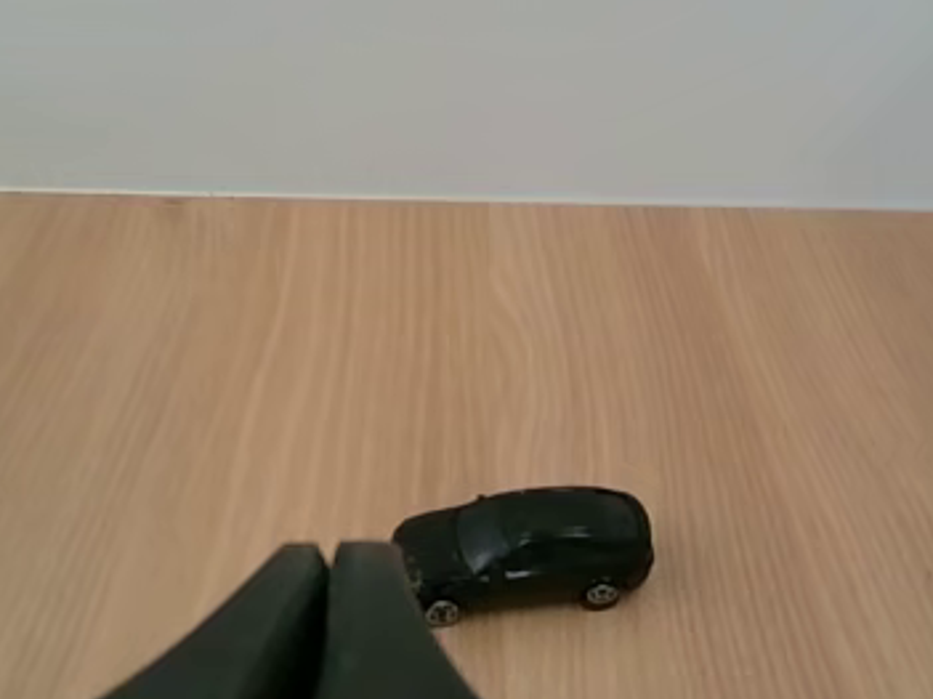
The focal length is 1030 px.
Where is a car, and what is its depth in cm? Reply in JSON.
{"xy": [524, 551], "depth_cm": 25.5}
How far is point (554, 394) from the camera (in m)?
0.333
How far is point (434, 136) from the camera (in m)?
0.413
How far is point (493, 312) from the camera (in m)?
0.368
